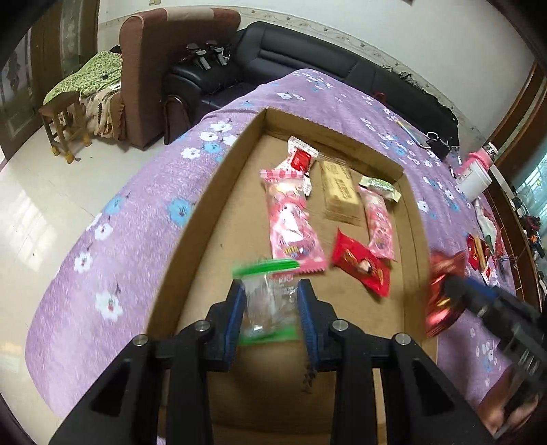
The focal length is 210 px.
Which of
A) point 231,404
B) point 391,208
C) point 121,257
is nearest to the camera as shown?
point 231,404

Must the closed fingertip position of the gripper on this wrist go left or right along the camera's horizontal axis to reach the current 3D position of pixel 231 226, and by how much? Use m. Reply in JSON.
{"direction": "left", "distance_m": 0.032}

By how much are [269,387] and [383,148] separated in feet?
1.32

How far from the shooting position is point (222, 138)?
212 mm

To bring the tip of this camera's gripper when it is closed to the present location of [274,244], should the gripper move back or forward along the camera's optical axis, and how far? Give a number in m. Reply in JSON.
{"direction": "forward", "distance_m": 0.025}

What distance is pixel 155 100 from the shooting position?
93.7 cm

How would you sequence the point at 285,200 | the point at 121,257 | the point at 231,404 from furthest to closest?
the point at 285,200
the point at 121,257
the point at 231,404

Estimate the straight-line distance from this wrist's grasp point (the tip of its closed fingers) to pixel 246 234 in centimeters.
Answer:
5.1

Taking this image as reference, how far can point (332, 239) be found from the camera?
0.18 m

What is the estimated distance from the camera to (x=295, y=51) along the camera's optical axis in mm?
1031

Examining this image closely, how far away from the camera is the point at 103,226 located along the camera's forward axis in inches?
5.10

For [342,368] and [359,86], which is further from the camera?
[359,86]

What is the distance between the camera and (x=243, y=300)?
0.10 meters

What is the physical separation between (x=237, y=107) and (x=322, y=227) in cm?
20.4

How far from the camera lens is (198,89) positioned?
0.88 m

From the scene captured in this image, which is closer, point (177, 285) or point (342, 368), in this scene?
point (342, 368)

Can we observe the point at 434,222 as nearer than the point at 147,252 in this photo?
No

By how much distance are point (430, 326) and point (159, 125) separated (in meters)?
1.53

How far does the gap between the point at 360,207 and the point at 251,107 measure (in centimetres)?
20.1

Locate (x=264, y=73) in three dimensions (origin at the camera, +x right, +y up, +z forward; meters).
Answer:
(-0.047, 1.032, 1.103)

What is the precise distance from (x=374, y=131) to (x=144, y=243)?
1.515 feet

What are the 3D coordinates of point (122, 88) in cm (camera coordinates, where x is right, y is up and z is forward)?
(-85.3, 81.0, 76.0)

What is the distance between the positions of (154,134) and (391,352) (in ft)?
4.95

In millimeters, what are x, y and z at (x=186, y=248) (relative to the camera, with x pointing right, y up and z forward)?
(-52, -11, 119)

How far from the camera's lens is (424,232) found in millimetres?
184

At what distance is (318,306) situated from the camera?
9.4 centimetres

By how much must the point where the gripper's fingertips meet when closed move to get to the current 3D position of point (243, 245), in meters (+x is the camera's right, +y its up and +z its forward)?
(-0.021, 0.023, 0.029)
